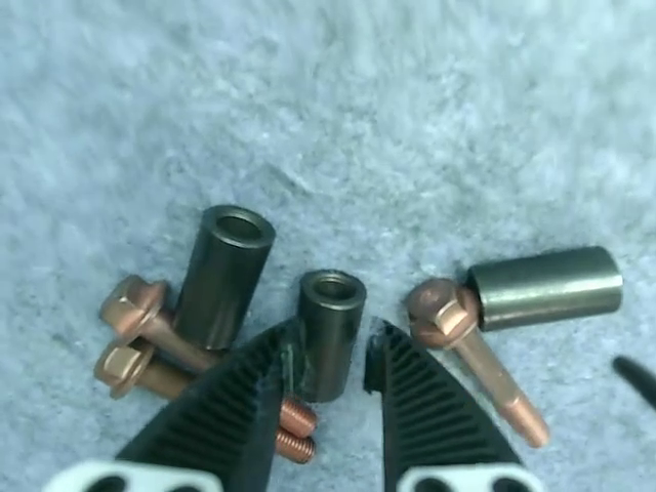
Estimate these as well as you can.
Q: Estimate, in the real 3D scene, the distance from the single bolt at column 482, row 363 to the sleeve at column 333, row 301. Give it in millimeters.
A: 50 millimeters
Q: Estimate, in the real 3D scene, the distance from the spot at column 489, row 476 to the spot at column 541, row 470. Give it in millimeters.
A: 118 millimeters
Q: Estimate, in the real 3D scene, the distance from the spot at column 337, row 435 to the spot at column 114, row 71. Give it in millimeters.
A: 129 millimeters
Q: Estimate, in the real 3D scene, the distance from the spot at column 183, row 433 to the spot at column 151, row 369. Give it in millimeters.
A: 52 millimeters
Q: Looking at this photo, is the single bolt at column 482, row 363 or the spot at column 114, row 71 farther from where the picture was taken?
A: The single bolt at column 482, row 363
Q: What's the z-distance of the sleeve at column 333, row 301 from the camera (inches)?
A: 4.5 inches
